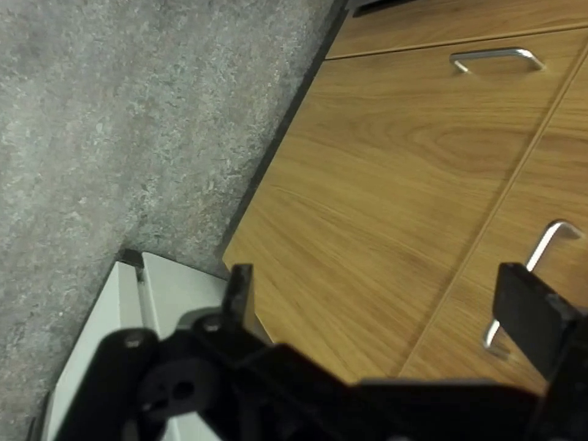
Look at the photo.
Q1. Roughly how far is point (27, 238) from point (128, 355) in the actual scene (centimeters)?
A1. 98.8 centimeters.

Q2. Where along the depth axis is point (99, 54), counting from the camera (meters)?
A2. 0.881 meters.

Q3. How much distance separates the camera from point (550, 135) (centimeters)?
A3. 37.6 centimeters.

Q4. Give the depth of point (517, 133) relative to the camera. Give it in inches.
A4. 16.0 inches.

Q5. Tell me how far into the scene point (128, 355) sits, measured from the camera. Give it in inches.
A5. 4.0 inches.

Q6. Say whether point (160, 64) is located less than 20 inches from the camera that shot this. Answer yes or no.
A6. No.

